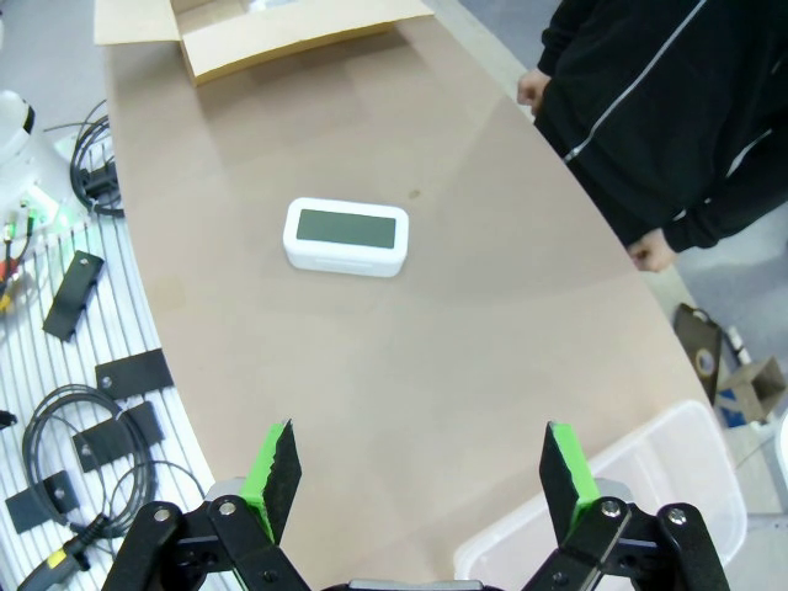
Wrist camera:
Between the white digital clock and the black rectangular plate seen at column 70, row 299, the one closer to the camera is the white digital clock.
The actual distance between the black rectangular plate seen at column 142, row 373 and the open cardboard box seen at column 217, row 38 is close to 48.1 cm.
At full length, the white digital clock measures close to 13.4 cm.
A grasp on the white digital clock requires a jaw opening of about 8.0 cm.
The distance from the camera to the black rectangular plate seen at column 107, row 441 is 53.0 cm.
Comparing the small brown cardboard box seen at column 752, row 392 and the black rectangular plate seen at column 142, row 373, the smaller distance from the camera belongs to the black rectangular plate.
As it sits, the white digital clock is 4.6 cm tall.
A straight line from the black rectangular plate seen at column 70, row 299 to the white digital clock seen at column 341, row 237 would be 47.9 cm long.
